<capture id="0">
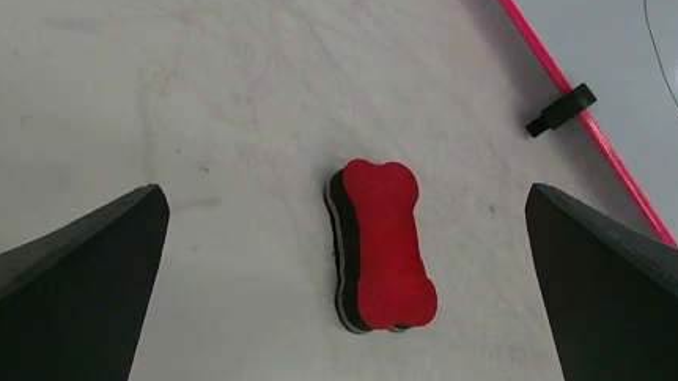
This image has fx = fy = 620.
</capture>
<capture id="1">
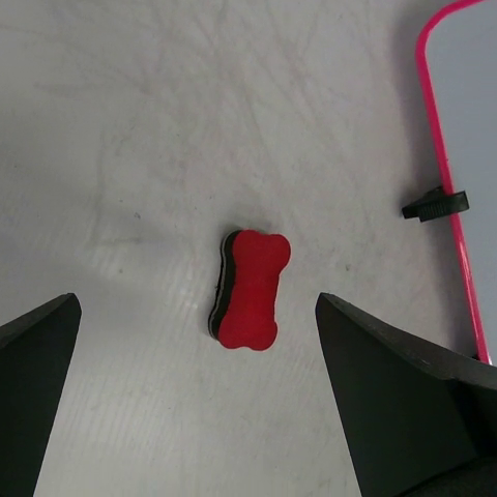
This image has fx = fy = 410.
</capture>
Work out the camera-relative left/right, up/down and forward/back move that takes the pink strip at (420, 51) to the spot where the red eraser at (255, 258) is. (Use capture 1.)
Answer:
112 mm to the left, 136 mm down, 23 mm back
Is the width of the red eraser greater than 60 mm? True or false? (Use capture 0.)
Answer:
false
